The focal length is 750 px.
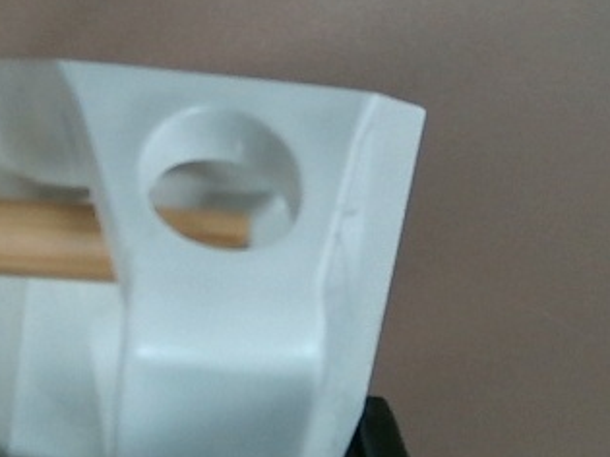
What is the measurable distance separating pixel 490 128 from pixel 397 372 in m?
0.146

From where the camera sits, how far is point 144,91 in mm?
103

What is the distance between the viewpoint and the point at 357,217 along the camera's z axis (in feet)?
0.370

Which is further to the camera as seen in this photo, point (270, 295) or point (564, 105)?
point (564, 105)

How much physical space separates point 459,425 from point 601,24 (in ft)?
0.814

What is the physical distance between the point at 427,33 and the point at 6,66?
13.33 inches

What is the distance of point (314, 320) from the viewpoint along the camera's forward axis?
95 millimetres

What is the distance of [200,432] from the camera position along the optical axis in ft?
0.313

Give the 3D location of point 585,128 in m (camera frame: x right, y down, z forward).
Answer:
(0.164, -0.060, 0.460)

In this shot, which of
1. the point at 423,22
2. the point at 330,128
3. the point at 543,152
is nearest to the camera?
the point at 330,128

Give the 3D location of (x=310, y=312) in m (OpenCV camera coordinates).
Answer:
(0.000, 0.010, 0.095)

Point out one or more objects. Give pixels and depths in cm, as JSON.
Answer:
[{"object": "cup", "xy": [192, 376], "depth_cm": 9.1}]

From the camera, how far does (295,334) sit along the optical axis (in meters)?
0.093

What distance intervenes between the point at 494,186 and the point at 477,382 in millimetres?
113

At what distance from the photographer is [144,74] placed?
0.104m

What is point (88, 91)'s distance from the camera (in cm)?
10.0

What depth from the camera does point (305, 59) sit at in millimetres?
390
